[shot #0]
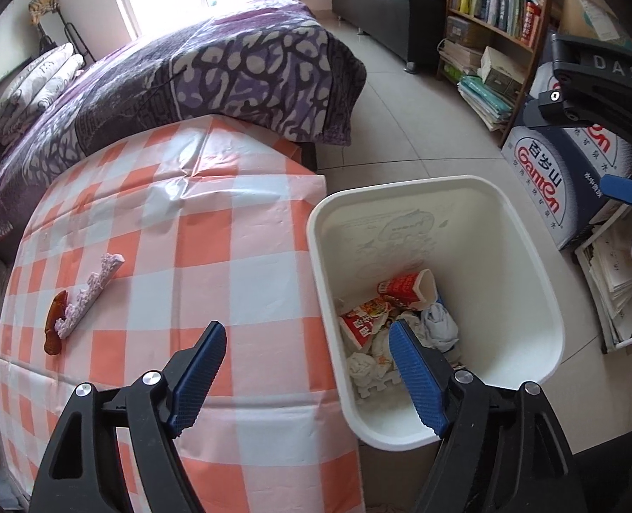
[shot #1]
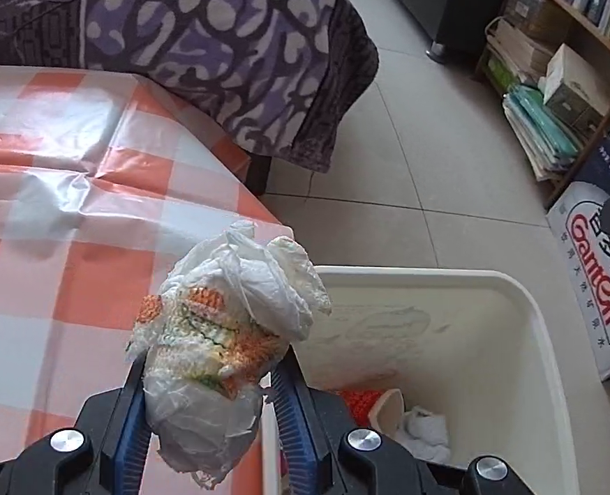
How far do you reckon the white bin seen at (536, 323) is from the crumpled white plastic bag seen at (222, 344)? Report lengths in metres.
0.286 m
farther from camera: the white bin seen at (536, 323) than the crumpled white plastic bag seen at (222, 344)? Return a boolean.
True
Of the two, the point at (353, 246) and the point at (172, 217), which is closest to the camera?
The point at (172, 217)
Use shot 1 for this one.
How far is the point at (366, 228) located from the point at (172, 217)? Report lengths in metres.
0.435 m
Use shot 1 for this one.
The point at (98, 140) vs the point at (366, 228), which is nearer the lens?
The point at (98, 140)
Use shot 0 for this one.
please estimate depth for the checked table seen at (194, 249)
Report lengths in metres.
0.223 m
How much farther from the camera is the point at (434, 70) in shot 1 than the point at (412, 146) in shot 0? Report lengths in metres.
0.436 m
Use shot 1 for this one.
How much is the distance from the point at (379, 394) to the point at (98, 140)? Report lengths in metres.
0.358 m
